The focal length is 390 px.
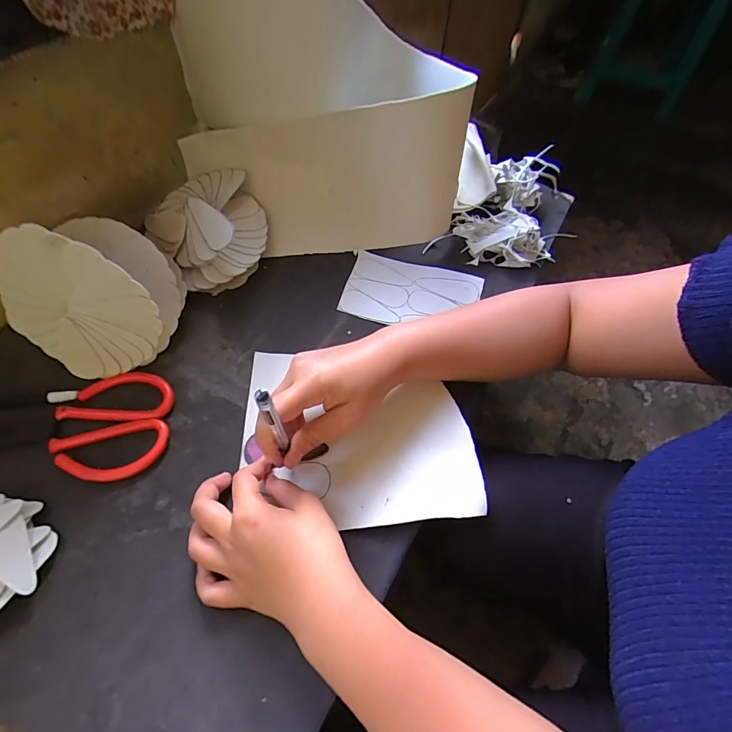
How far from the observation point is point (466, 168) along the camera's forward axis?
0.515 metres

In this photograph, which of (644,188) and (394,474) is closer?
(394,474)

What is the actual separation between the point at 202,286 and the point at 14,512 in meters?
0.247

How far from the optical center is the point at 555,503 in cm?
34.1

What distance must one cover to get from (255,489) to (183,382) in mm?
156

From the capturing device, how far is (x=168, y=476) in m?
0.332

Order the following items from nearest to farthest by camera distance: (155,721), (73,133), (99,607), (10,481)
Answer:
(155,721)
(99,607)
(10,481)
(73,133)

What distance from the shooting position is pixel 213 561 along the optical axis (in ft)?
0.899

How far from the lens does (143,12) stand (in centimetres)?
38.7

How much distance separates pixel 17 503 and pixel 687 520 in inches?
18.41

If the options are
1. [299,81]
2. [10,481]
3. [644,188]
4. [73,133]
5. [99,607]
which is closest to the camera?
[99,607]

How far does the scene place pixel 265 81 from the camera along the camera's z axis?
47.8 centimetres

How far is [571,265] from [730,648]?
1085 millimetres

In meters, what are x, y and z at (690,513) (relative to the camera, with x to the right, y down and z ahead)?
(0.203, 0.092, 0.246)

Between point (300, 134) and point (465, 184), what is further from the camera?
point (465, 184)

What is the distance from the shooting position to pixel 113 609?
0.275m

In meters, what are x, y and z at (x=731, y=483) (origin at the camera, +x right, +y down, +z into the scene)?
(0.214, 0.069, 0.231)

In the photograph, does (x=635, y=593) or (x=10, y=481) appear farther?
(x=10, y=481)

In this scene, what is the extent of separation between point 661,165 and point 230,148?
5.353 ft

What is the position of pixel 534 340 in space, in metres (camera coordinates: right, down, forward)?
(0.153, -0.024, 0.358)

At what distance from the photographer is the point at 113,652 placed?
0.858 ft

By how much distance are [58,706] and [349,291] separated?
398mm

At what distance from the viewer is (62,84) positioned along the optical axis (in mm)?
356
